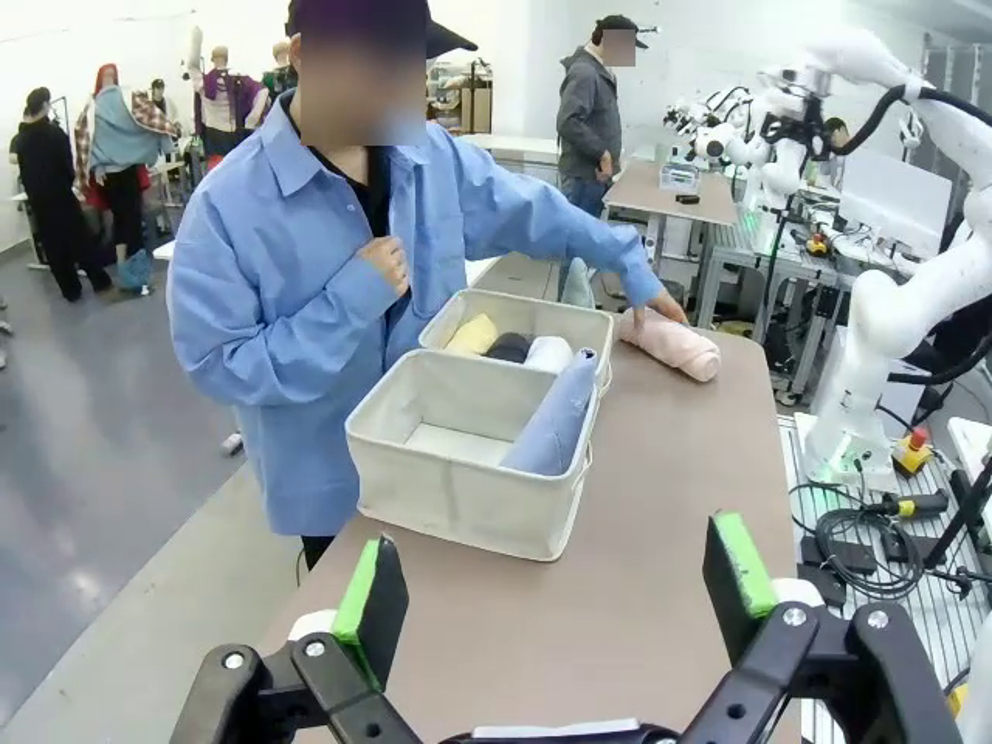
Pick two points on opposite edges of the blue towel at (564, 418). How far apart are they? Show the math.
True size ≈ 5.9 cm
Edges: (541, 404), (580, 429)
Size in the image = √((580 − 541)² + (429 − 404)²) = 46 px
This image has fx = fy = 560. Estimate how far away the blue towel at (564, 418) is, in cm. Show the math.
Distance from the camera = focal length × true size ÷ size in the image = 560 × 5.9 ÷ 46 = 71.8 cm
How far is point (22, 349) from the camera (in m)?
2.806
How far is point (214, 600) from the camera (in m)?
1.523
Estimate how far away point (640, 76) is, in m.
3.986
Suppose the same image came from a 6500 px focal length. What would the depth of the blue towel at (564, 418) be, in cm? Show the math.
Distance from the camera = focal length × true size ÷ size in the image = 6500 × 5.9 ÷ 46 = 833.7 cm
